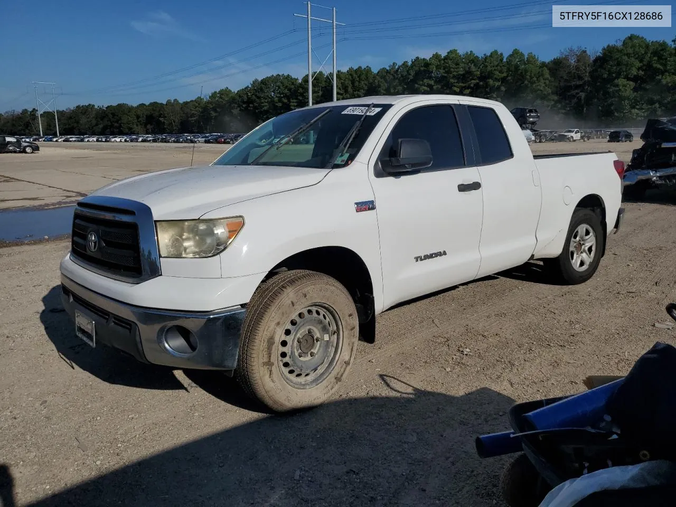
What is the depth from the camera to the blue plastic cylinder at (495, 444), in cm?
202.5
